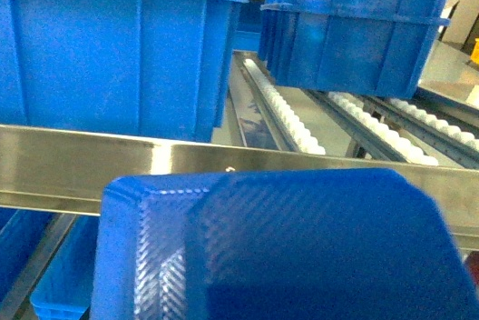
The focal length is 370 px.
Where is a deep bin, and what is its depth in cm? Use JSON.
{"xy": [54, 307], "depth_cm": 66.0}
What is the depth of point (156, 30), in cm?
36.4
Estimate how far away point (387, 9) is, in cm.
74.4
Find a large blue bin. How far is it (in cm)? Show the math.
Position in the image: (350, 25)
Opposite edges: (265, 16), (436, 30)
Size in pixels = sqrt((436 - 265)^2 + (30 - 16)^2) = 172 px
Physical size ≈ 36.3 cm
Distance from the camera = focal length * physical size / size in pixels = 370 * 36.3 / 172 = 78.1 cm
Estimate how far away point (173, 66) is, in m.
0.381
